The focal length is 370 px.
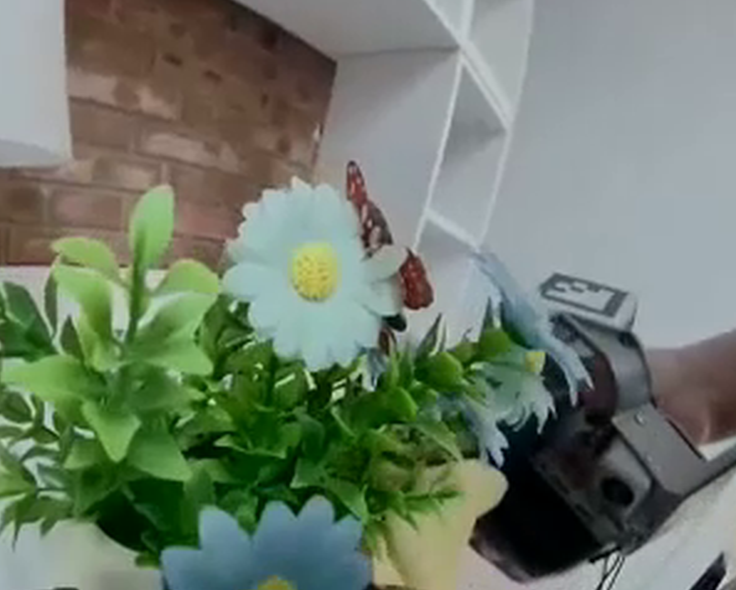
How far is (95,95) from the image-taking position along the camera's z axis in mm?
429

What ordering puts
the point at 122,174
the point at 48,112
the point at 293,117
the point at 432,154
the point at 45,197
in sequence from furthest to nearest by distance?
the point at 293,117, the point at 432,154, the point at 122,174, the point at 45,197, the point at 48,112

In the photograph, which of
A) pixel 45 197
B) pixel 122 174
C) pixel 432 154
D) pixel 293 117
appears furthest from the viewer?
pixel 293 117

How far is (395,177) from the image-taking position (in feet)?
2.067

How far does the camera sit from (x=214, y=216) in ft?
2.133

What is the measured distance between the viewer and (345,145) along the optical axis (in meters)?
0.680

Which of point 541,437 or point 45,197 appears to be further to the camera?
point 45,197

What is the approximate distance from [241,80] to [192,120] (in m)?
0.125

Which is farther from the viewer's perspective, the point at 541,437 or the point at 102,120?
the point at 102,120

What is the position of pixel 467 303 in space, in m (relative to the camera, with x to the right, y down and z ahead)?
(0.207, 0.014, 0.842)

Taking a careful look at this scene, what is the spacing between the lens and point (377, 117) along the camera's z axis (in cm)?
64.9

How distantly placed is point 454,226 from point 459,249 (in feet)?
0.498

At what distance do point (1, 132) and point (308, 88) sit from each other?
0.702 metres

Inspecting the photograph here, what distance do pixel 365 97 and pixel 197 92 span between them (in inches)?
10.82

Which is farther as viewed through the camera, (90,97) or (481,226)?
(481,226)

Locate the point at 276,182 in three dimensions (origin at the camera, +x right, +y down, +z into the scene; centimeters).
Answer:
(-17.0, -22.9, 75.5)

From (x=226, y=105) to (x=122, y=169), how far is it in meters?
0.221

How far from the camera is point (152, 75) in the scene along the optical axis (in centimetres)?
49.5

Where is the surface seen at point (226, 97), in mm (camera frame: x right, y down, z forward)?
(-213, -349, 613)

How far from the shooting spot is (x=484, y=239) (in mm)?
852

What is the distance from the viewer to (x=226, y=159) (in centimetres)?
64.5

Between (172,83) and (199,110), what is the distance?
6.4 centimetres

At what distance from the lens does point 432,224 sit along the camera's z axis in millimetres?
646
